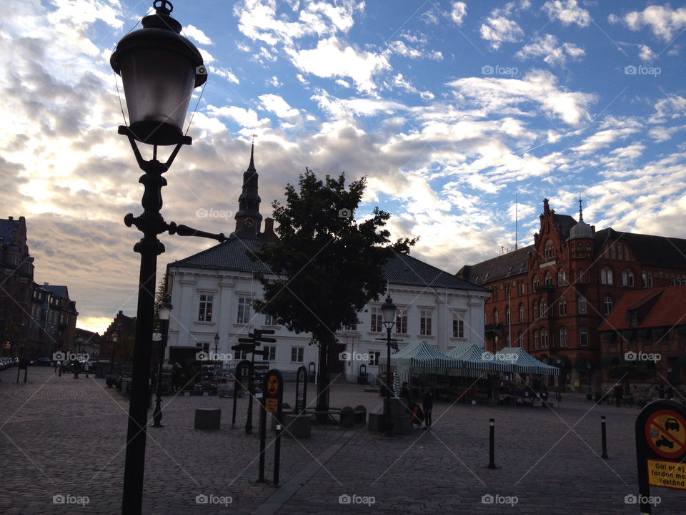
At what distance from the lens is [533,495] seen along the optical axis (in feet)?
30.2

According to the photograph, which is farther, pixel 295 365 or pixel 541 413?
pixel 295 365

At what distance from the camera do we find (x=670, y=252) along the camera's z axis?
72125mm

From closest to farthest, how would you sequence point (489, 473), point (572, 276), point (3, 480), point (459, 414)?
point (3, 480)
point (489, 473)
point (459, 414)
point (572, 276)

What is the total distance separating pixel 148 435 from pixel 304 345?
36.6m

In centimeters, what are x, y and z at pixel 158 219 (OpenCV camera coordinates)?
(-134, -27, 413)

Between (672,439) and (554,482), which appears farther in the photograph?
(554,482)

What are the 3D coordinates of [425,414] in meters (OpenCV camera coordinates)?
(2.76, 5.25, 19.05)

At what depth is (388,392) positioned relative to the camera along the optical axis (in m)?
16.6

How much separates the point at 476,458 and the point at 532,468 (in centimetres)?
149

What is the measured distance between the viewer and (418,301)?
183 ft

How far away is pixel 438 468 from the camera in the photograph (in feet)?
38.0

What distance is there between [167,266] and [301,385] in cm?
3447

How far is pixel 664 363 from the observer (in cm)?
5059

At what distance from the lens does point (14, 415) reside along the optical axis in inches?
706

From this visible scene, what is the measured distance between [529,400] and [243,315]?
25.8 meters

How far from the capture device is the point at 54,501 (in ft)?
25.2

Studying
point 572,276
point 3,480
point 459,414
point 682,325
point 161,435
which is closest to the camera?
point 3,480

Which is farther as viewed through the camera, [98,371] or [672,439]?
[98,371]

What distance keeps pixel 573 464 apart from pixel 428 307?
4382 centimetres

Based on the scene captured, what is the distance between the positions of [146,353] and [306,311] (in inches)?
639

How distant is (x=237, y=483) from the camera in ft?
30.9

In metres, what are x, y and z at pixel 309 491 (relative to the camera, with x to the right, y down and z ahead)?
(-0.52, 3.70, 8.98)
